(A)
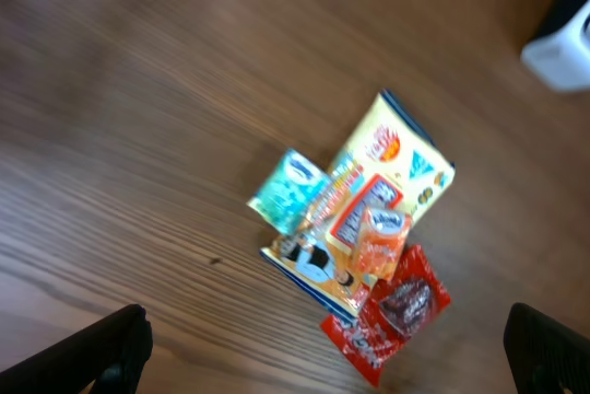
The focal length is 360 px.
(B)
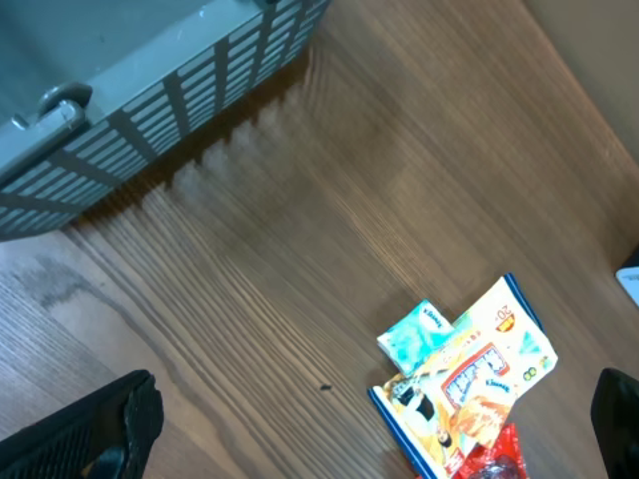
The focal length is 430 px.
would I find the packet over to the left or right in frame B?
right

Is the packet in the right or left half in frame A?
right

